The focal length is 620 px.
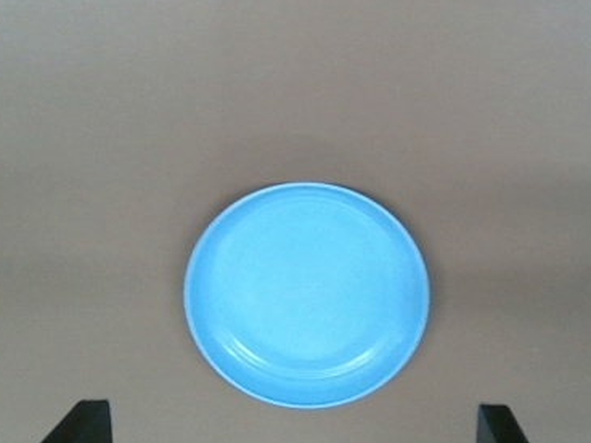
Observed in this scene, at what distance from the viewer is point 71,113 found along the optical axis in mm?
505

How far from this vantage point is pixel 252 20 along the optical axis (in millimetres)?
474

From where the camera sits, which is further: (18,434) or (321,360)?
(18,434)

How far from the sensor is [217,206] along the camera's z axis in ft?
1.702

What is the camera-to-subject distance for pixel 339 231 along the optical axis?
51.3 centimetres

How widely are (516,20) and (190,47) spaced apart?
253 millimetres

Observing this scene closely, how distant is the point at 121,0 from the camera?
0.477m

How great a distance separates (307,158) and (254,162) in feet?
0.141

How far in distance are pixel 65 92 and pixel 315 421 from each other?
0.354 metres

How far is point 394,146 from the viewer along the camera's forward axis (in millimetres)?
494

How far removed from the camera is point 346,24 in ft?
1.543

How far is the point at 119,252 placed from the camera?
537 millimetres

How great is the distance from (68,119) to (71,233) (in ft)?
0.314

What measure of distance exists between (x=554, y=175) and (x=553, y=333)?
0.141 metres

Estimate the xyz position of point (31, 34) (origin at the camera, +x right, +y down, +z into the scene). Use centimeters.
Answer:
(-20.4, -14.6, 48.9)

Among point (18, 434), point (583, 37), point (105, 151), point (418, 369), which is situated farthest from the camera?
point (18, 434)

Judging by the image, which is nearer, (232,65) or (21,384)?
(232,65)

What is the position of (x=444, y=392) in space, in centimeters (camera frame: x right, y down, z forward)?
(13.3, 15.3, 55.4)

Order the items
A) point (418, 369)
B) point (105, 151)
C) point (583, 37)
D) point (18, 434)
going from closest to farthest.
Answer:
1. point (583, 37)
2. point (105, 151)
3. point (418, 369)
4. point (18, 434)

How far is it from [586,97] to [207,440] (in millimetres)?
445

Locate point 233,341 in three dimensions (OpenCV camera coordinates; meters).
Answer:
(-0.052, 0.102, 0.546)

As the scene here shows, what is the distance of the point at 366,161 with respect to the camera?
499mm

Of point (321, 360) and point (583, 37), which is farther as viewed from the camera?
point (321, 360)
